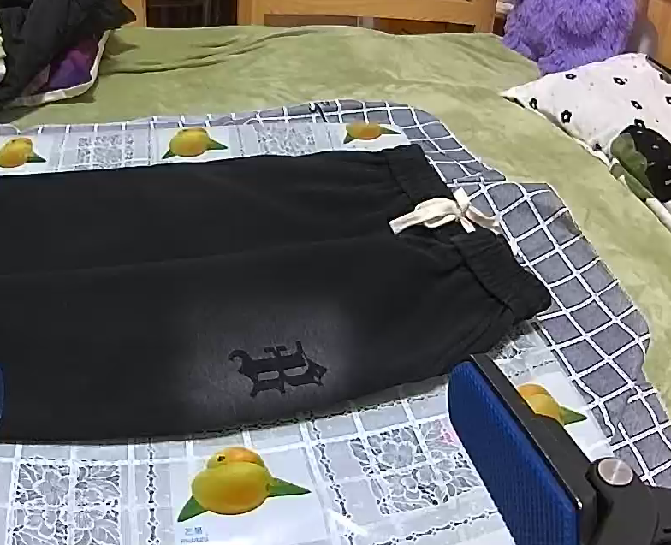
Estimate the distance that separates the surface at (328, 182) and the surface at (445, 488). 38.2 centimeters.
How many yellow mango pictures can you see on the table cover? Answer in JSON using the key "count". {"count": 5}
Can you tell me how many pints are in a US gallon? 8 pints
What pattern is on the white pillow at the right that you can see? Small black flowers
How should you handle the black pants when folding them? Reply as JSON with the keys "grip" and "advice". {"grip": "gentle pinch on the fabric edge", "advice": "lift slowly, avoid snagging the drawstring, and smooth out wrinkles after each fold"}
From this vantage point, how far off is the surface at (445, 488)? 35.7 centimeters.
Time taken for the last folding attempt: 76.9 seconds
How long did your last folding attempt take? 76.9 seconds
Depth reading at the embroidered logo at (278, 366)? 41.3 centimeters.
